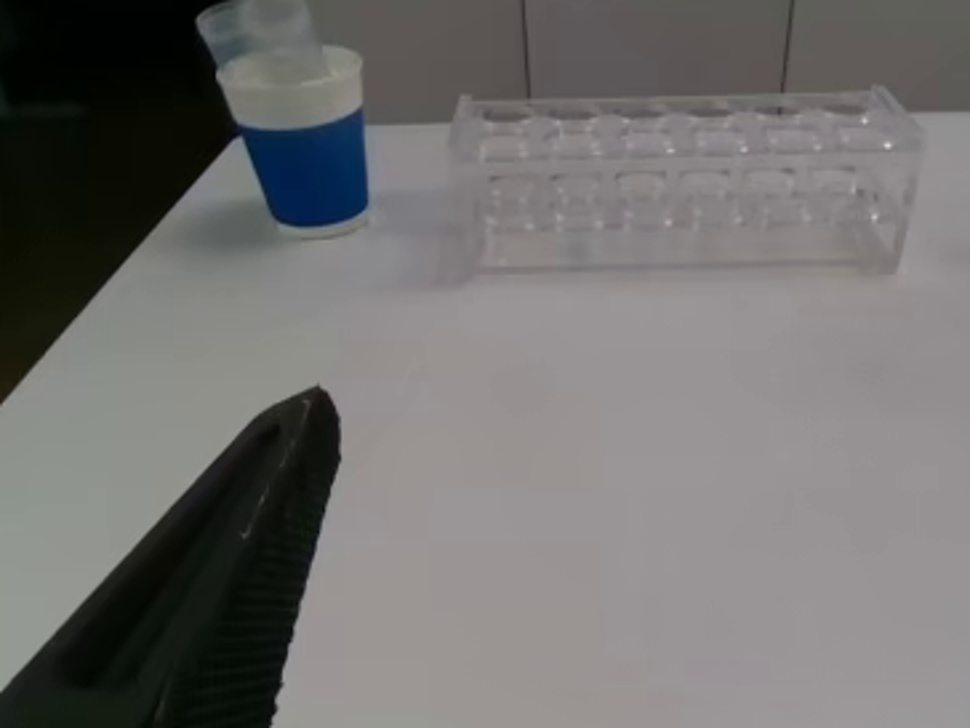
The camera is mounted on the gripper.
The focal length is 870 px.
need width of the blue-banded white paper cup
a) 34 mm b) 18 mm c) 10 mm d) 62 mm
d
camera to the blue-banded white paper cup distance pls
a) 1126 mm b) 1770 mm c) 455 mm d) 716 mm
c
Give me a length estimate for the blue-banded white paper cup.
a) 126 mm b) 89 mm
b
